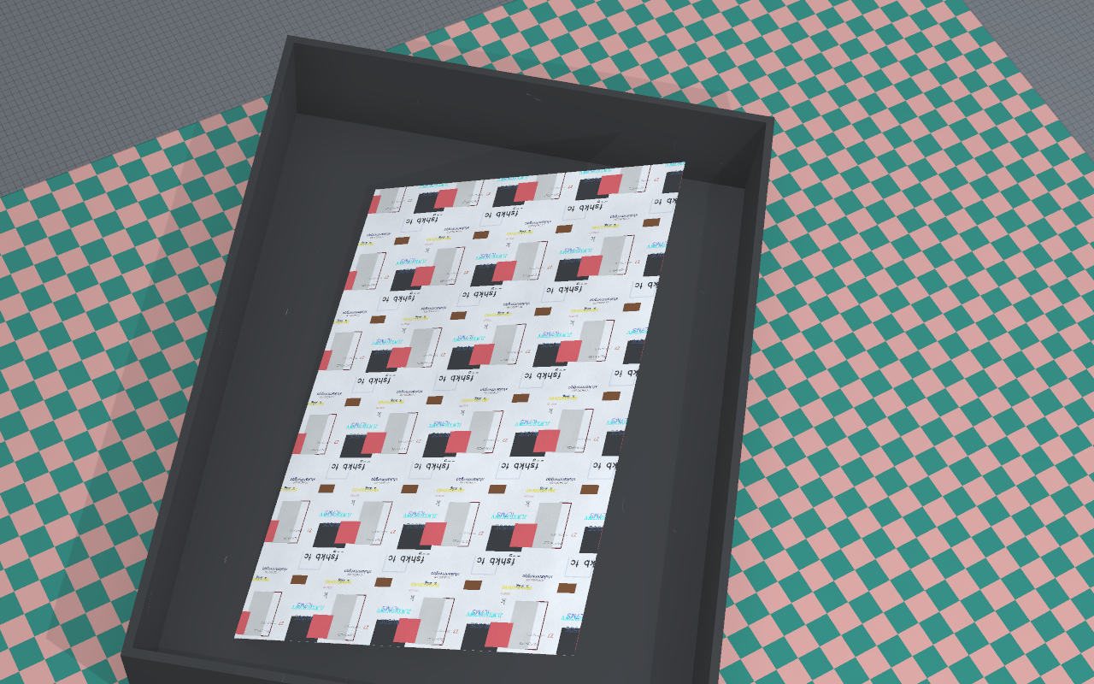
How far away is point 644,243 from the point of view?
1038 millimetres

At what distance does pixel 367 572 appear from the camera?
1.004 m

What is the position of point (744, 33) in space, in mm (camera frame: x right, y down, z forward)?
(133, -208, 1263)

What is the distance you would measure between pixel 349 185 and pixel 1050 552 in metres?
0.479

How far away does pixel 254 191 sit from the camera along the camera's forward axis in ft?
3.537

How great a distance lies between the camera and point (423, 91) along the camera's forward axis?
115.6cm

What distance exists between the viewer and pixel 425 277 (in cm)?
109.9

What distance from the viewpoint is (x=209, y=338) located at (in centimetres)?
102.8

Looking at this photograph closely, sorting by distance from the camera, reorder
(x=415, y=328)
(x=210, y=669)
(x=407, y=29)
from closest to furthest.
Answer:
(x=210, y=669), (x=415, y=328), (x=407, y=29)

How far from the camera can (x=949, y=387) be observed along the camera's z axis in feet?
3.746

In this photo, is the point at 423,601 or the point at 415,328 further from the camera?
the point at 415,328

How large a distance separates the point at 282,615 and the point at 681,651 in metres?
0.221

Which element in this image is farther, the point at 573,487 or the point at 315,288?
the point at 315,288

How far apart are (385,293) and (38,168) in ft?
3.273

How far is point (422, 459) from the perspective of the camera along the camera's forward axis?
1027 millimetres

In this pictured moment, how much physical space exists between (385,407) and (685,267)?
8.73 inches

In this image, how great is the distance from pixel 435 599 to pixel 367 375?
0.530ft

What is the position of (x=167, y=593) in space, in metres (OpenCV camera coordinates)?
(-0.206, 0.136, 1.013)

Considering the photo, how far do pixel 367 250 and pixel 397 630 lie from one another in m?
0.261

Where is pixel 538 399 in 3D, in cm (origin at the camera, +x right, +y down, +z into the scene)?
(-0.5, 3.1, 101.3)

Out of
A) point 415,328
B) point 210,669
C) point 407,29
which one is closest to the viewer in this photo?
point 210,669

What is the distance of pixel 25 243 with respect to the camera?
1.134 meters

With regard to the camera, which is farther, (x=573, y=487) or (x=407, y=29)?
(x=407, y=29)
